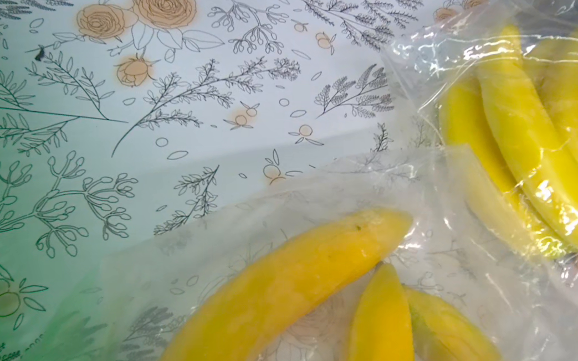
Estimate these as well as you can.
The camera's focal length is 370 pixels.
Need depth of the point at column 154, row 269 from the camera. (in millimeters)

181

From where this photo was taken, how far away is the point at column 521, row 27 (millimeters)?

222

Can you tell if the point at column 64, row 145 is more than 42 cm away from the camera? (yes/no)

no

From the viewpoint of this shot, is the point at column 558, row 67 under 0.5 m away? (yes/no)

yes

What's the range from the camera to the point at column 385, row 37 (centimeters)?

29.5

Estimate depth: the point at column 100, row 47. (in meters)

0.235

